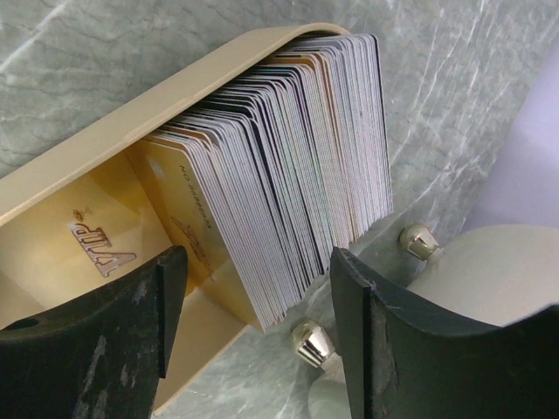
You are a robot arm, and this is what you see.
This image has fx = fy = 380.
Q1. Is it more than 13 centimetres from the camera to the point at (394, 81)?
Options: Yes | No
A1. Yes

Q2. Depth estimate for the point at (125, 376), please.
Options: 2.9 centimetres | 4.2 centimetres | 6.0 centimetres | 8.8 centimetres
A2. 8.8 centimetres

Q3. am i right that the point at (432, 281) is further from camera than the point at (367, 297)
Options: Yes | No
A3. Yes

